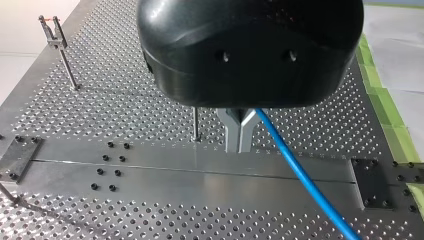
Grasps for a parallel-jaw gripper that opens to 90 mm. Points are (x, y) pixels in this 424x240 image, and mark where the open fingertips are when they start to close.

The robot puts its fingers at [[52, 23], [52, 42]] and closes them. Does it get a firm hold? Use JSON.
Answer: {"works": true}

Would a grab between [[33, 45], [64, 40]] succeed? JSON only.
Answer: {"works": false, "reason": "misses"}

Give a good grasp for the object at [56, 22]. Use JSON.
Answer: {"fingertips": [[38, 34], [68, 30]]}

